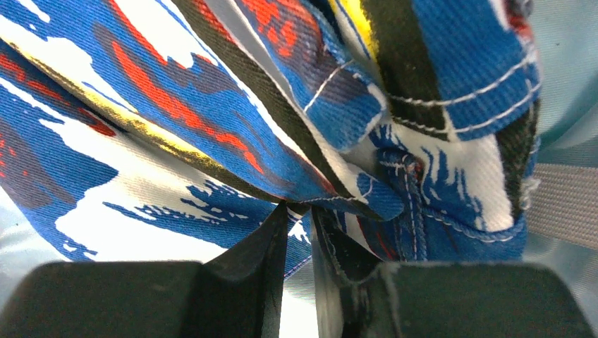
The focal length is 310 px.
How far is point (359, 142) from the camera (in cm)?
8.3
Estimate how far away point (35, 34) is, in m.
0.10
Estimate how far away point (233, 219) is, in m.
0.14
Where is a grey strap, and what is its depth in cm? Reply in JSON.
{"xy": [565, 204], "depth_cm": 8.5}
